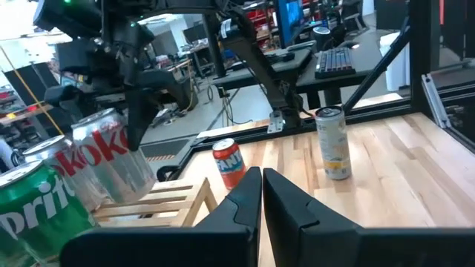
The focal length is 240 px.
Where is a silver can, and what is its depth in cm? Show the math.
Location: (329, 114)
Edges: (328, 106), (338, 179)
Size in pixels = sqrt((338 - 328)^2 + (179 - 106)^2) = 74 px
Physical size: about 16.0 cm
Depth = focal length * physical size / size in pixels = 240 * 16.0 / 74 = 51.9 cm
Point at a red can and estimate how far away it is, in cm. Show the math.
Location: (226, 152)
Edges: (218, 167), (242, 158)
Size in pixels = sqrt((242 - 218)^2 + (167 - 158)^2) = 26 px
Physical size: about 6.0 cm
Depth = focal length * physical size / size in pixels = 240 * 6.0 / 26 = 55.4 cm
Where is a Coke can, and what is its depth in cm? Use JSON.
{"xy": [56, 150], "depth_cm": 33.3}
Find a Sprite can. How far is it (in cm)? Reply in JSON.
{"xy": [45, 216], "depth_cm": 24.4}
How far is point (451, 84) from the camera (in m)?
0.724
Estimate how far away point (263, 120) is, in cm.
94.0
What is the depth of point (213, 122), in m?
3.680
